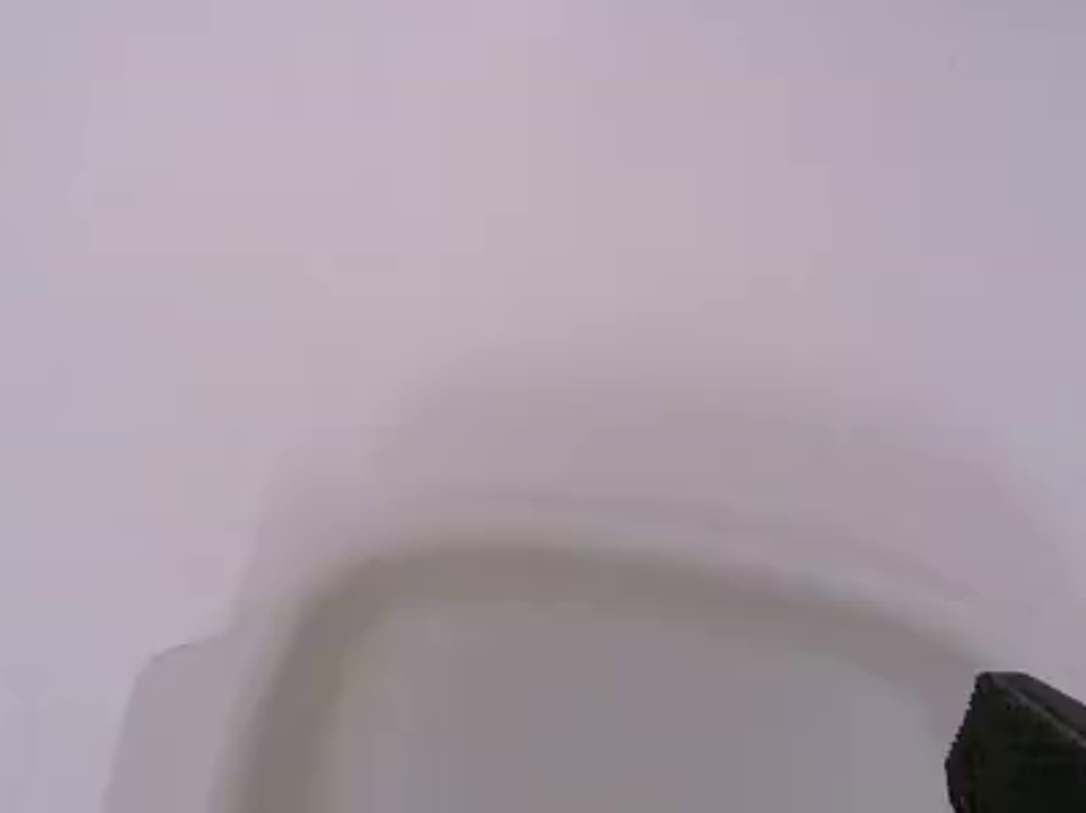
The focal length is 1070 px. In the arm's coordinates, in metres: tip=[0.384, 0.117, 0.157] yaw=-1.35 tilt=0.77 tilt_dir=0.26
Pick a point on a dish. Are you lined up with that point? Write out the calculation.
Dish: at (635, 776)
Spot straight below the gripper: (483, 717)
Error right in the image ≈ 0.038 m
Error up in the image ≈ -0.015 m
Image right, in the arm's axes = (cos(yaw), sin(yaw)) = (cos(-1.35), sin(-1.35)) = (0.219, -0.976)
Image up, in the arm's axes = (-sin(yaw), cos(yaw)) = (0.976, 0.219)
Move = error right × image right + error up × image up = 0.038 × (0.219, -0.976) + (-0.015) × (0.976, 0.219) = (-0.006, -0.040) m
New position = tip + move = (0.384, 0.117) + (-0.006, -0.040) = (0.378, 0.077) m
Length of the move = √((-0.006)² + (-0.040)²) = 0.040 m
Lined up (within 0.02 m)? 0.040 ≥ 0.02, so no
